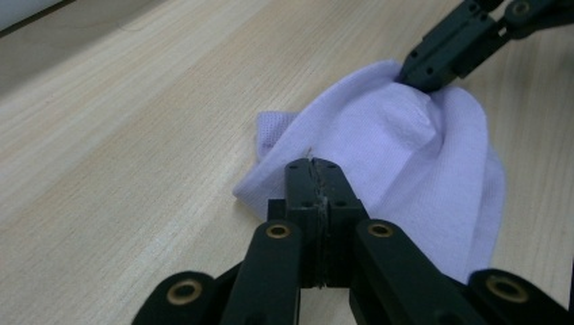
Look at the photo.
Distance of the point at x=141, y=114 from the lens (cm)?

Roughly 12.8 cm.

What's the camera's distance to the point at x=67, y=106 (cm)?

Roughly 12.4 cm.

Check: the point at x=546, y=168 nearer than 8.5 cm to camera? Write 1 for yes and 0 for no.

0

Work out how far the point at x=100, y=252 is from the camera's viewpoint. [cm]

Roughly 10.0 cm.

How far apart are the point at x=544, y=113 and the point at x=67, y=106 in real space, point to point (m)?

Roughly 0.246 m.

